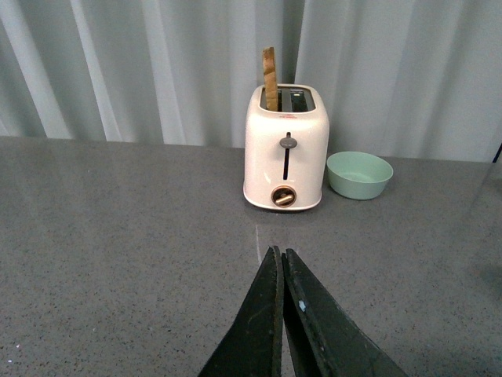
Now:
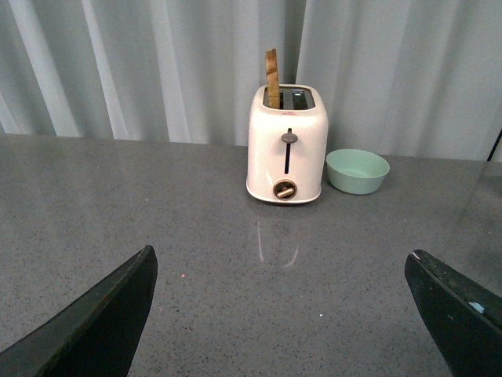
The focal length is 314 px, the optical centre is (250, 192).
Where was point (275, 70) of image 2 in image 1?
[273, 69]
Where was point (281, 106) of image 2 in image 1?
[279, 107]
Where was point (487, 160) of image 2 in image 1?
[493, 162]
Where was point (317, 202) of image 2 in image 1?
[317, 208]
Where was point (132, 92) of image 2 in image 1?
[125, 92]
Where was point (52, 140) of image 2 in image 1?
[42, 143]
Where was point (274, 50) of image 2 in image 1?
[271, 49]
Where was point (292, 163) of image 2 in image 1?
[291, 169]
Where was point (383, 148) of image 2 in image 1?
[386, 150]
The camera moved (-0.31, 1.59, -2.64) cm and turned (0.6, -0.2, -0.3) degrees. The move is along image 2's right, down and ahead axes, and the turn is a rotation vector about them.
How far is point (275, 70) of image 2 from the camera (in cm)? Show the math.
Same point in image 1: (273, 69)
Lens distortion: small
Without the rotation = (273, 69) rotated by (-0.6, 0.2, 0.3) degrees = (275, 73)
Disparity in y = 73 − 70 = 3 px, too small to triangulate
Estimated depth ≈ 52.8 cm
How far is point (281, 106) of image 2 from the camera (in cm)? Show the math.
Same point in image 1: (279, 107)
Lens distortion: small
Without the rotation = (279, 107) rotated by (-0.6, 0.2, 0.3) degrees = (280, 111)
Disparity in y = 111 − 106 = 5 px, too small to triangulate
Estimated depth ≈ 56.5 cm
